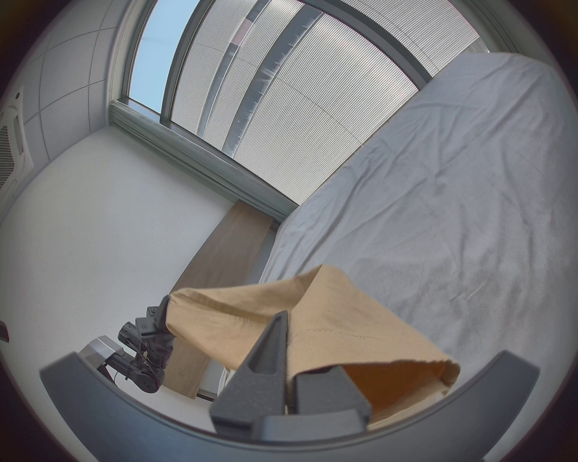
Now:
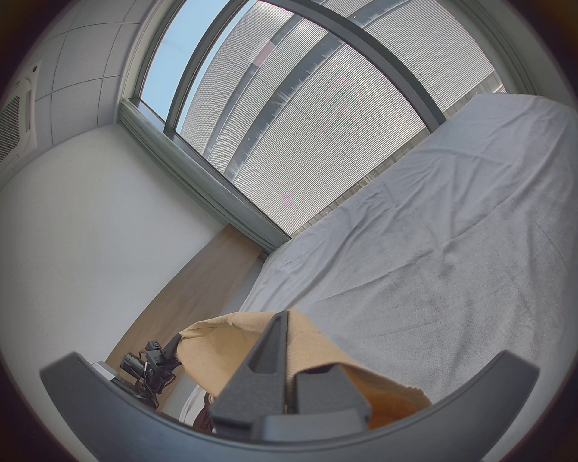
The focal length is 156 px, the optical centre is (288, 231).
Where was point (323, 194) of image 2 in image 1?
[325, 158]
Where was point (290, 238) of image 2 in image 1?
[298, 205]
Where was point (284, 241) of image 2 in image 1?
[293, 209]
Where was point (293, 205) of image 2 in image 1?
[297, 173]
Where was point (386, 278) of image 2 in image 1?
[393, 206]
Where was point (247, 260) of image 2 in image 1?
[260, 231]
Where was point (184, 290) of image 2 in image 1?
[206, 265]
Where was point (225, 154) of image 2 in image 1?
[226, 133]
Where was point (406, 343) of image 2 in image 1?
[418, 245]
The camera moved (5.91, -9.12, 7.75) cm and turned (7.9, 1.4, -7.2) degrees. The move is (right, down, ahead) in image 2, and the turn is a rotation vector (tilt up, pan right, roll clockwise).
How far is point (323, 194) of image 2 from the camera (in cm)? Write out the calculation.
Same point in image 1: (325, 158)
Lens distortion: small
Corrected for the turn = (325, 158) rotated by (-7.9, -1.4, 7.2) degrees = (326, 188)
Shift in y = 188 − 194 = -6 px, too small to triangulate
Depth by eye ≈ 110.7 cm
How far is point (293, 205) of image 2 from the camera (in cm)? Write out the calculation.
Same point in image 1: (297, 173)
Lens distortion: small
Corrected for the turn = (297, 173) rotated by (-7.9, -1.4, 7.2) degrees = (298, 198)
Shift in y = 198 − 205 = -7 px, too small to triangulate
Depth by eye ≈ 122.8 cm
